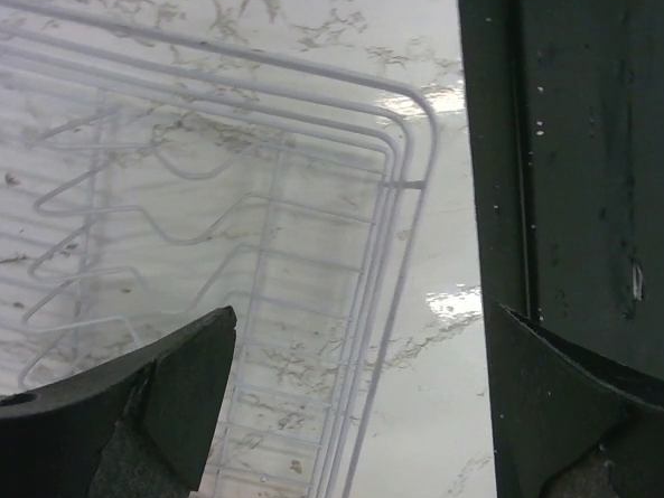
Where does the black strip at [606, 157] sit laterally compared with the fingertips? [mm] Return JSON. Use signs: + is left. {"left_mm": -150}
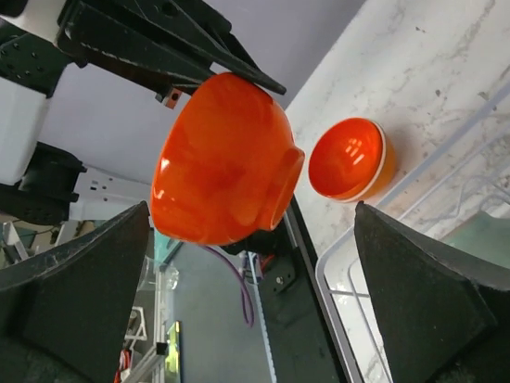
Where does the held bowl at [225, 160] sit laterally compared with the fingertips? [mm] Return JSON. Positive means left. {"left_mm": 13}
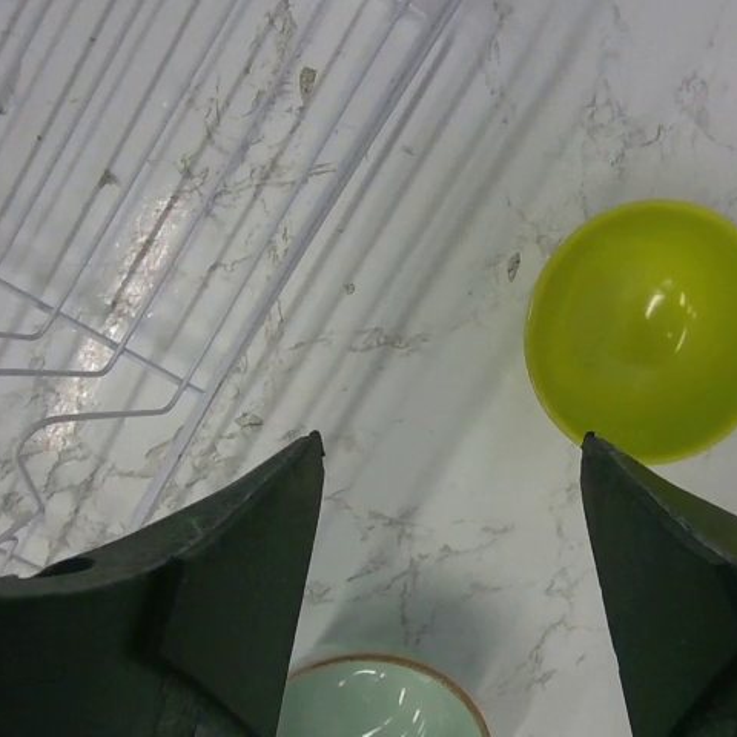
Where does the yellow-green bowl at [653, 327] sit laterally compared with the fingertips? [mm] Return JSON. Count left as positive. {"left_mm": -99}
